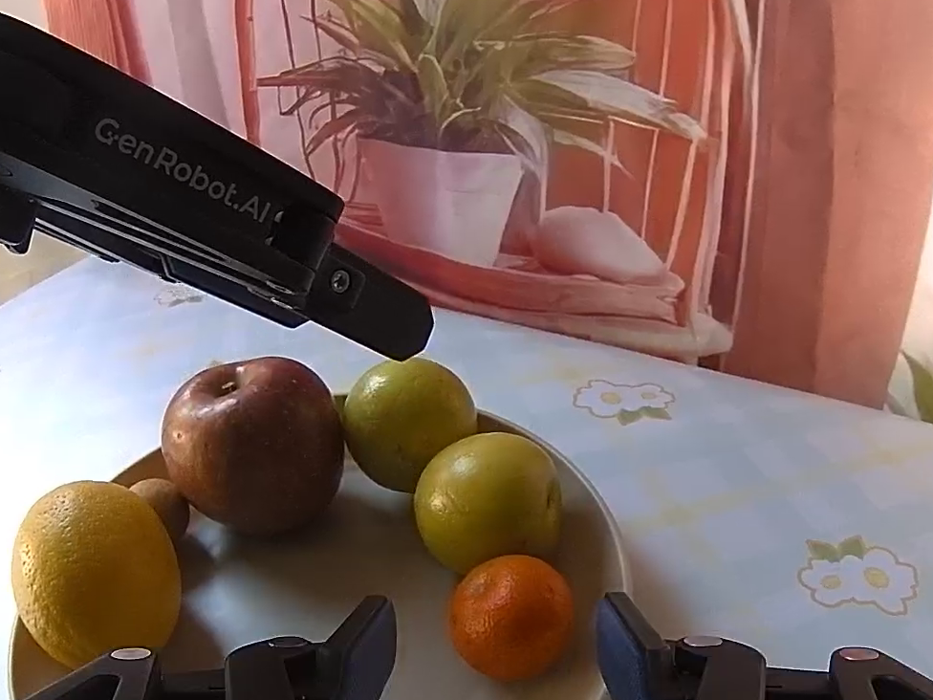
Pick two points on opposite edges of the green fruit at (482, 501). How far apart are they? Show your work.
True size: about 4.6 cm
Edges: (414, 515), (560, 486)
Size in pixels = sqrt((560 - 414)^2 + (515 - 486)^2) = 149 px
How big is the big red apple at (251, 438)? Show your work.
True size: about 6.0 cm
Edges: (237, 362), (269, 534)
Size in pixels = sqrt((269 - 237)^2 + (534 - 362)^2) = 175 px
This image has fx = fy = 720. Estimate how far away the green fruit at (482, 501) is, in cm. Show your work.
Distance = focal length * true size / size in pixels = 720 * 4.6 / 149 = 22.2 cm
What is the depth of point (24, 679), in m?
0.172
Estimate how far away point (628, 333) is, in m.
0.470
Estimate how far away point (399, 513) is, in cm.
25.5
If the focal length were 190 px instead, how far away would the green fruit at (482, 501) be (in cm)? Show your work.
Distance = focal length * true size / size in pixels = 190 * 4.6 / 149 = 5.9 cm
